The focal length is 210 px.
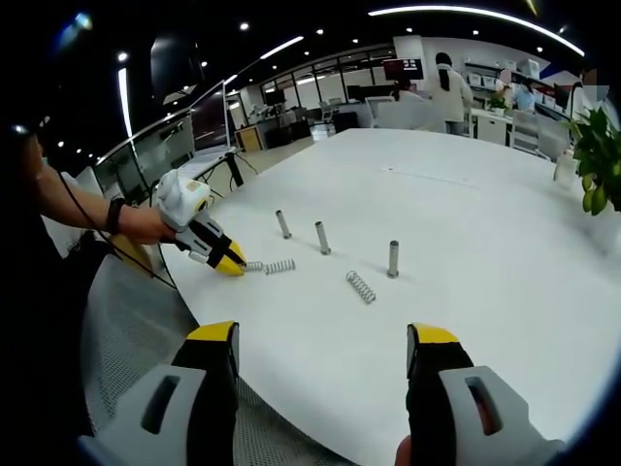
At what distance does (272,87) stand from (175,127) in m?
3.150

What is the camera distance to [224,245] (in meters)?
0.325

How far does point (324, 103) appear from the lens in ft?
15.782

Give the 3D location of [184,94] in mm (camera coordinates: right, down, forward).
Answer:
(-3710, -3956, 3735)

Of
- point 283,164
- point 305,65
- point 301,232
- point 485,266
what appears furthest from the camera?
point 305,65

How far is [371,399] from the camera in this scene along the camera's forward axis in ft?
0.501

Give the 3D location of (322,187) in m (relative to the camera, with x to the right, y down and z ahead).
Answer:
(0.010, -0.131, 0.531)

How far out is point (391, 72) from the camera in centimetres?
240.3

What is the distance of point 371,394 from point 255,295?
0.214 metres

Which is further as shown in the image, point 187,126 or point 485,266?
point 187,126

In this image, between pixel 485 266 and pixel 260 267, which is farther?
pixel 260 267

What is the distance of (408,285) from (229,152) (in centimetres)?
60.6

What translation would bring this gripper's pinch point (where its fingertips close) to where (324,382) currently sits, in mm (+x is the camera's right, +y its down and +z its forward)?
(2, 92, 52)

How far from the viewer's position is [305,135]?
193.74 inches

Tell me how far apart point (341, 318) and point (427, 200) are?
12.25 inches

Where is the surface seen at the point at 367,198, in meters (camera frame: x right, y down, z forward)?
(0.107, -0.086, 0.441)

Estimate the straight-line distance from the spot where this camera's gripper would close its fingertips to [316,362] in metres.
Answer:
0.107

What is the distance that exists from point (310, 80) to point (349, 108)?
75.15 inches

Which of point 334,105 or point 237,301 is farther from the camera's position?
point 334,105

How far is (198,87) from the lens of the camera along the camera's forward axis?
3.874 metres

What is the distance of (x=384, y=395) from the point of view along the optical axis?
0.152 metres

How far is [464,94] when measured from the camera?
147.4 cm

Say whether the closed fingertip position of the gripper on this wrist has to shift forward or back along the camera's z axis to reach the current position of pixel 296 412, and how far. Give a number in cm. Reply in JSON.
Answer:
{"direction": "forward", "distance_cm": 2.9}

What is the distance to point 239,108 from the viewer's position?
4841 mm

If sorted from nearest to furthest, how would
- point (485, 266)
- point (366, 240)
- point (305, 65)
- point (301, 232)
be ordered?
1. point (485, 266)
2. point (366, 240)
3. point (301, 232)
4. point (305, 65)

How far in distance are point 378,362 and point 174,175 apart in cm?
34.3

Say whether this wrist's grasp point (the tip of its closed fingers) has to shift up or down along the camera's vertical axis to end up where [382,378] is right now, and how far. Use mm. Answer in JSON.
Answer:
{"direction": "down", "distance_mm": 83}
